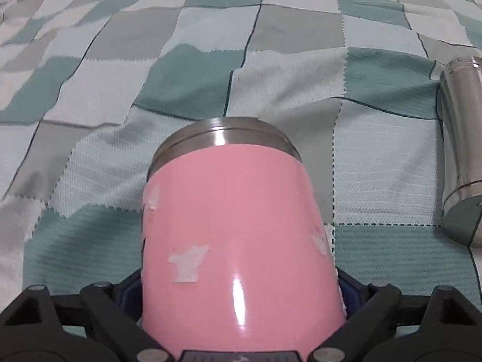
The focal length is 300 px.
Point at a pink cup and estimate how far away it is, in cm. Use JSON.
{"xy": [239, 270], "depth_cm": 8.7}
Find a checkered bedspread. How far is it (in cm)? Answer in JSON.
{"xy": [47, 115], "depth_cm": 24.6}
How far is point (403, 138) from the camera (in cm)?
20.5
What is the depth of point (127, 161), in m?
0.195
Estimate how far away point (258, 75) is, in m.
0.230
